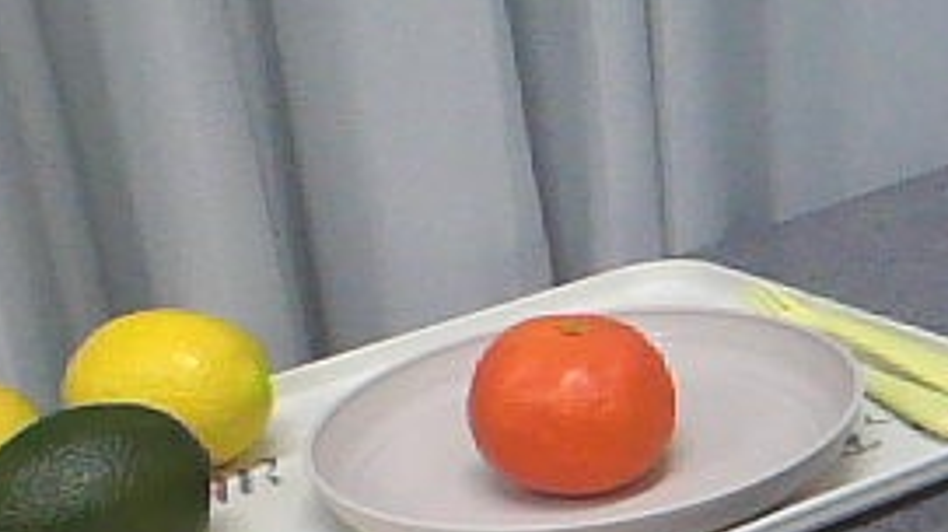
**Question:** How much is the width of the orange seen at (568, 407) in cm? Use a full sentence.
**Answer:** The width across the orange seen at (568, 407) works out to 7 centimetres.

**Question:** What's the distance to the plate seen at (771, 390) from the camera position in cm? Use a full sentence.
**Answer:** The distance from the camera to the plate seen at (771, 390) comes out to 64 centimetres.

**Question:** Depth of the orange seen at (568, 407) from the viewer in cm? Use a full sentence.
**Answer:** From where the picture was taken, the orange seen at (568, 407) is about 56 centimetres away.

